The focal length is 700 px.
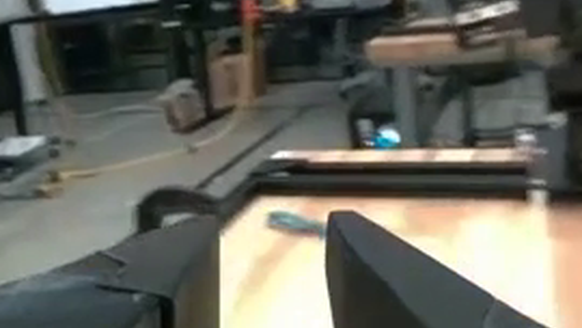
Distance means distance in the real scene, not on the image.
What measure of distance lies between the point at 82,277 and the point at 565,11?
0.540 meters

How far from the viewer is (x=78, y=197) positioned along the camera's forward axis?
10.932 ft

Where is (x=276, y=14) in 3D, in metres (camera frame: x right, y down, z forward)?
(-0.087, -0.841, 3.895)

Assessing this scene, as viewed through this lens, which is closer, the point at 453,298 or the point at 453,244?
the point at 453,298

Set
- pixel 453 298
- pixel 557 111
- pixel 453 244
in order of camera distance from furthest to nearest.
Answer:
1. pixel 557 111
2. pixel 453 244
3. pixel 453 298

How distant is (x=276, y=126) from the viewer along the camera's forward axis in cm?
402.6

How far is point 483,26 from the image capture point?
60.0cm

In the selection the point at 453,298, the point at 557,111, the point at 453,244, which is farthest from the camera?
the point at 557,111

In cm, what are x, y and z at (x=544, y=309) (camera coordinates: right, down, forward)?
(18.3, 10.6, 54.3)

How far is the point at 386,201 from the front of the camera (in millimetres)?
785

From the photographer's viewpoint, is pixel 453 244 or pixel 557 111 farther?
pixel 557 111

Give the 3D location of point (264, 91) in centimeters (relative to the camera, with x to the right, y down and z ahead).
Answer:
(-18.7, -47.2, 454.0)

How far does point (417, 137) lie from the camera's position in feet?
7.055

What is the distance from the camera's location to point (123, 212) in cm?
305.7

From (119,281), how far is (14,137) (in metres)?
4.254

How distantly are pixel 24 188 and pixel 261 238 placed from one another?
3.138m

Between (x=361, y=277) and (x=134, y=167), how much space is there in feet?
12.244

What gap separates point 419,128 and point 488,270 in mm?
1592

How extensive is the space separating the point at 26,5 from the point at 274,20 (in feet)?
5.272

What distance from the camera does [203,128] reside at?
4263 mm

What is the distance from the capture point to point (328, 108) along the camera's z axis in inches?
163.26

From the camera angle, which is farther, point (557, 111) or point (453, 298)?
point (557, 111)

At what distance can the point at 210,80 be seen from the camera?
4.386m
